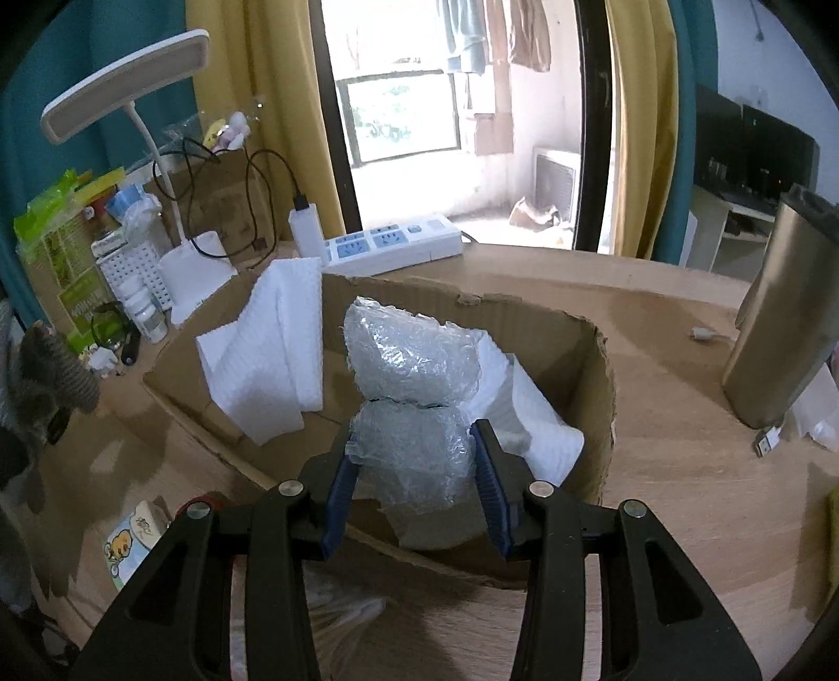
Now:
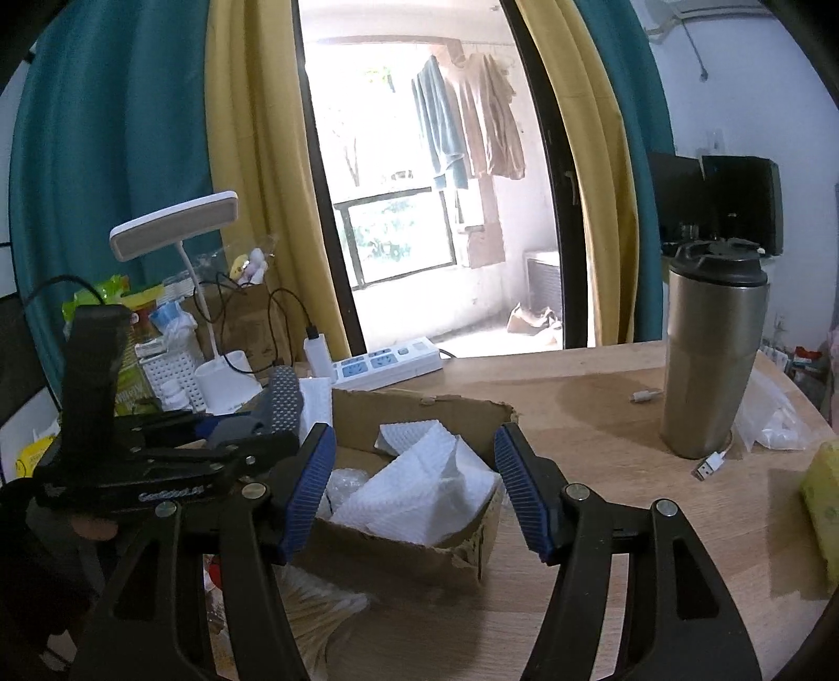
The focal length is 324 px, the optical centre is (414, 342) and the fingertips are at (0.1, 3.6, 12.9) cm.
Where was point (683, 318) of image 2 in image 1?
[786, 267]
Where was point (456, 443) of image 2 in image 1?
[511, 368]
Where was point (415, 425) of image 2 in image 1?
[452, 335]
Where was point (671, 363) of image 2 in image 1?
[759, 314]
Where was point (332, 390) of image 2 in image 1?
[323, 276]
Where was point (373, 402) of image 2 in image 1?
[383, 294]
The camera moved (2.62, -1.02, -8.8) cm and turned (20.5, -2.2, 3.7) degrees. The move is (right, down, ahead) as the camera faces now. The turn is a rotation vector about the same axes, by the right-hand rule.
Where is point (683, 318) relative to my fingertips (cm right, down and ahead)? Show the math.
Match in image 1: (786, 267)
Lens distortion: too large to triangulate
Estimated depth ≈ 17.2 cm
Right of the camera ≈ 19.3 cm
Down from the camera ≈ -1.8 cm
From the fingertips = (right, down, depth) − fingertips = (19.3, -1.8, 17.2) − (0.1, 3.6, 12.9) = (19.2, -5.4, 4.3) cm
Is that point where the fingertips would close? no
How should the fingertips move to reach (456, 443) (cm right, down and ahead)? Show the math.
Match in image 1: (511, 368)
Lens distortion: small
Corrected for the turn = (511, 368) rotated by (-20.5, 2.2, -3.7) degrees = (541, 487)
Parallax in x = 541 − 456 = 85 px
Pixels from centre = 541 − 414 = 127 px
Depth = (focal length × move right − pixels from centre × move ahead) / parallax = (324 × 2.62 − 127 × (-8.8)) / 85 = (848.88 − (-1117.6)) / 85 = 1966.48 / 85 = 23.1 cm
Right of the camera ≈ 3.2 cm
Down from the camera ≈ 7.6 cm
From the fingertips = (right, down, depth) − fingertips = (3.2, 7.6, 23.1) − (0.1, 3.6, 12.9) = (3.1, 4.0, 10.2) cm
Is that point where the fingertips would close? no
